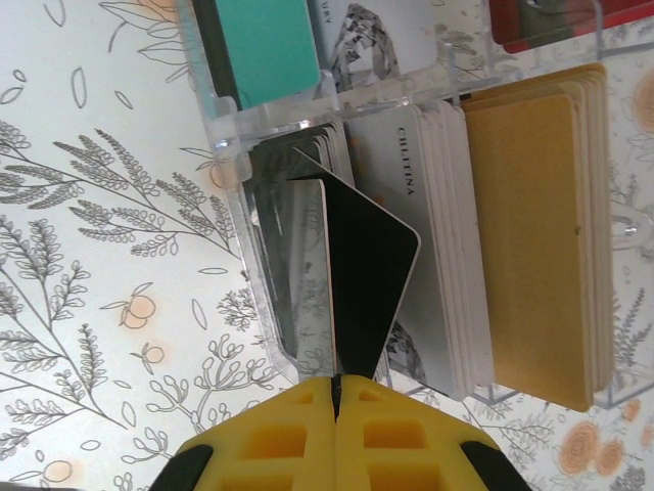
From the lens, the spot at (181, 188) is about 15.2 cm away.
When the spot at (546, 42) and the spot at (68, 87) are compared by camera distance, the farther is the spot at (68, 87).
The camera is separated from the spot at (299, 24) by 11.2 cm.
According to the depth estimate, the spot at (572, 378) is 11.0 cm from the camera.
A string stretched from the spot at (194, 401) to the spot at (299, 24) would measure 14.8 cm.
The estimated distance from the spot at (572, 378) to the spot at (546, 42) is 9.2 cm.
